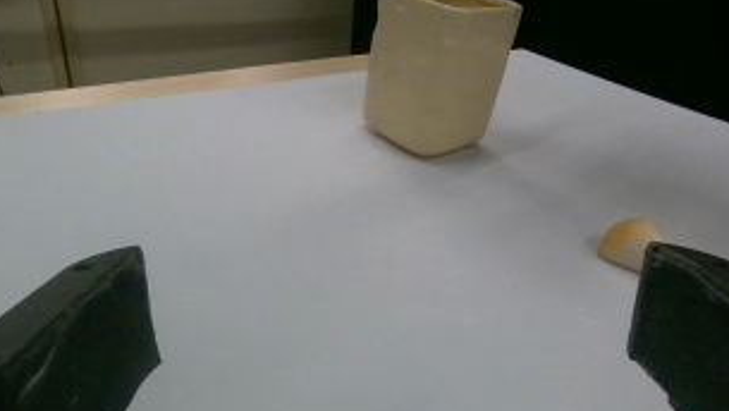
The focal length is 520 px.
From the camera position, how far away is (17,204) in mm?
276

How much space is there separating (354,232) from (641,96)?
474mm

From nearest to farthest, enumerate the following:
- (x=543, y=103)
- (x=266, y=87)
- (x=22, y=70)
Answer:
(x=266, y=87) → (x=543, y=103) → (x=22, y=70)

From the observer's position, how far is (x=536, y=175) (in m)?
0.401

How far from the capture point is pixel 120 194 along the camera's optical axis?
298 millimetres

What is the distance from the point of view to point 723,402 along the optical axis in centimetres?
7.6

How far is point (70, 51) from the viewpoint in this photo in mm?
1349

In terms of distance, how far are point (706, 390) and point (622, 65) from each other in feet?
3.554

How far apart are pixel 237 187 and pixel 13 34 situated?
1261mm

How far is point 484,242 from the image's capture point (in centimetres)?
31.2

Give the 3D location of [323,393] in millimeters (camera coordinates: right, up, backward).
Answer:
(-16, -75, -203)

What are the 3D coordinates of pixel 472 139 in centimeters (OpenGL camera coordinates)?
(8.3, 5.1, -41.3)

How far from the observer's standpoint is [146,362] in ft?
0.278

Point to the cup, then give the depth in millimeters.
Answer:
[440, 63], 352 millimeters

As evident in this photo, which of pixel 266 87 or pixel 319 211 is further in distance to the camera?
pixel 266 87

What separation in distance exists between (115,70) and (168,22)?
0.203 metres

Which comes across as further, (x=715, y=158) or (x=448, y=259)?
(x=715, y=158)

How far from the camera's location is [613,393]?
0.743 feet
